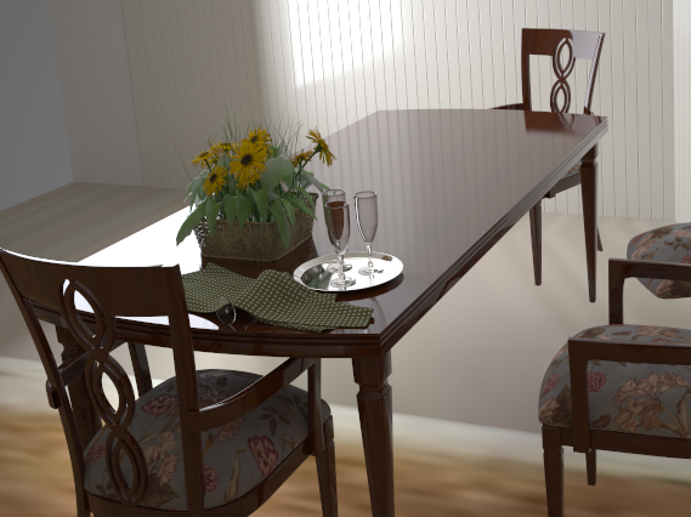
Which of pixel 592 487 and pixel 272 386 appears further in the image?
pixel 592 487

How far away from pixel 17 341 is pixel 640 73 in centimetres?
259

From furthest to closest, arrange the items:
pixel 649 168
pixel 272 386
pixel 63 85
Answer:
1. pixel 63 85
2. pixel 649 168
3. pixel 272 386

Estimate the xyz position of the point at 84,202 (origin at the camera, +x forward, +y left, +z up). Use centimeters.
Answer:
(549, 130, 29)

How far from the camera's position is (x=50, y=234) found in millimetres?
5014

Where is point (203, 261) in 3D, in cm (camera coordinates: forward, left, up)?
(213, 27, 0)

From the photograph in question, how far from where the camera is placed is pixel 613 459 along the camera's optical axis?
2.76 m

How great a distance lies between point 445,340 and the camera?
139 inches

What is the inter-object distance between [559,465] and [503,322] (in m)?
1.72

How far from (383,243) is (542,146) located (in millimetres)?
806

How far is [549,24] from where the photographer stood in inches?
173

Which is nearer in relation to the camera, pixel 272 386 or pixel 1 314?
pixel 272 386

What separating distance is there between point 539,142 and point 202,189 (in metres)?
1.04

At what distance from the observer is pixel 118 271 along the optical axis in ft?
5.19

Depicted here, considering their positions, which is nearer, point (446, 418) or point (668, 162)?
point (446, 418)

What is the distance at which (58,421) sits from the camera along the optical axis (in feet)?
10.7

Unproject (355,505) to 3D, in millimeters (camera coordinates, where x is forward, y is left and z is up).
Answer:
(2694, -28, -590)

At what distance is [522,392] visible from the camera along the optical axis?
3148mm

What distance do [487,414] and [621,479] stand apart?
0.48 m

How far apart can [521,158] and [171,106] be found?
310 cm

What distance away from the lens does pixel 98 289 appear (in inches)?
63.6

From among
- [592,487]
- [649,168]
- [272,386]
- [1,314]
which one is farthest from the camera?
[649,168]

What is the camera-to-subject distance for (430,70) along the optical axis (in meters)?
4.72
